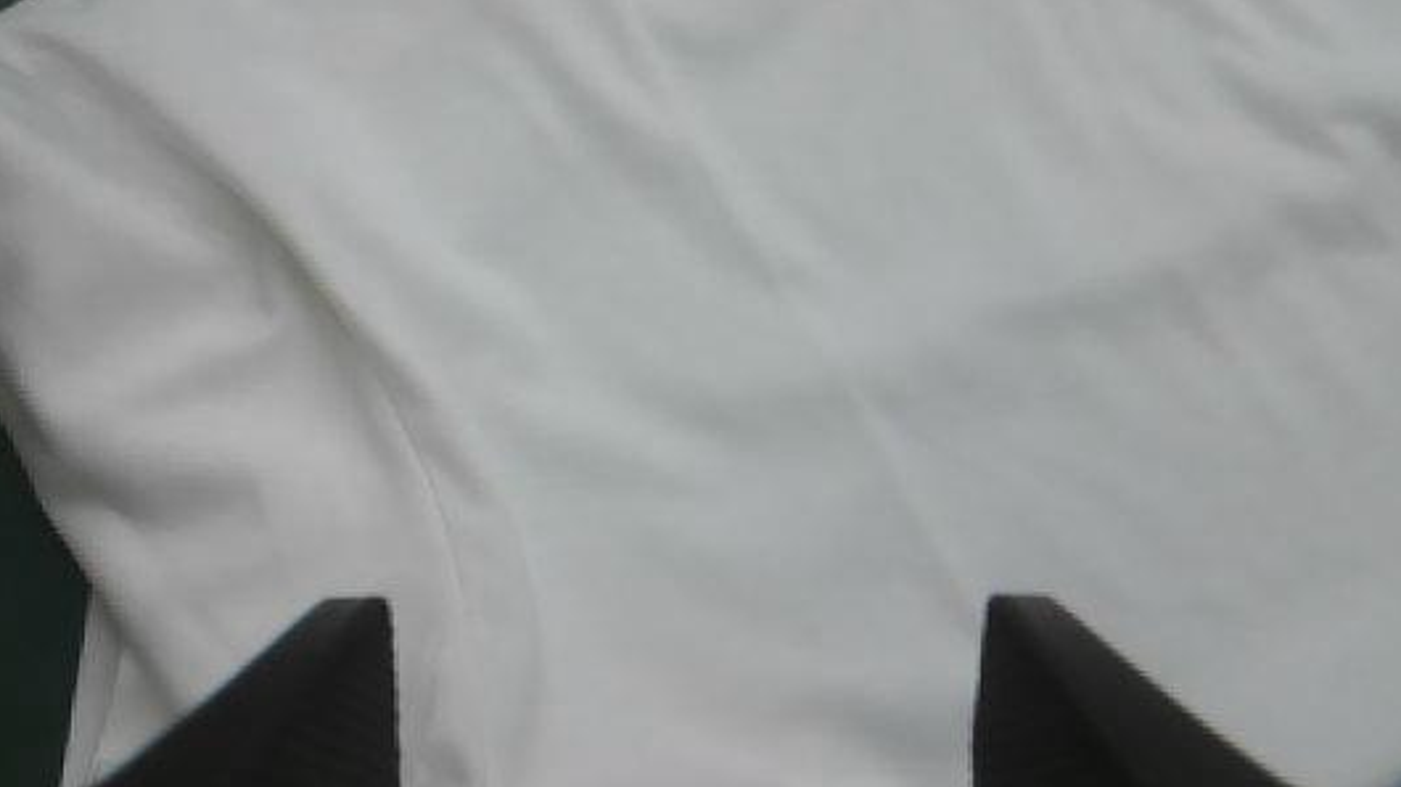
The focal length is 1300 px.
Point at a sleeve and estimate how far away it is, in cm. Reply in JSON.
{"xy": [199, 415], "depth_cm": 26.6}
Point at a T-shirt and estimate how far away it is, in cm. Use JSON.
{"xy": [685, 236], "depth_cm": 30.9}
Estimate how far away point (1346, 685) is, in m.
0.31
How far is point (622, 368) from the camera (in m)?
0.30
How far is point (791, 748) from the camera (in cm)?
28.1
